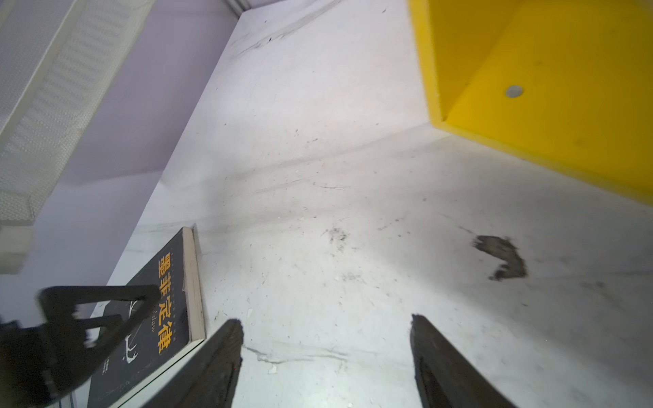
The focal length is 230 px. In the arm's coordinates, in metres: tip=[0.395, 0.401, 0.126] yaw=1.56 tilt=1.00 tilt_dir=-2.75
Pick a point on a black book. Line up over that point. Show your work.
Black book: pixel (168, 333)
Going straight down, the gripper lands at: (388, 319)
Error right in the picture ≈ -0.254 m
Error up in the picture ≈ -0.018 m
Picture right, in the arm's axes = (cos(yaw), sin(yaw)) = (cos(1.56), sin(1.56)) = (0.011, 1.000)
Picture up, in the arm's axes = (-sin(yaw), cos(yaw)) = (-1.000, 0.011)
Move = error right · picture right + error up · picture up = -0.254 · (0.011, 1.000) + (-0.018) · (-1.000, 0.011) = (0.015, -0.254) m
Target = tip + move = (0.395, 0.401) + (0.015, -0.254) = (0.410, 0.147) m
Length of the move = √(0.015² + (-0.254)²) = 0.254 m
Lined up before the move (within 0.02 m)? 0.254 ≥ 0.02, so no
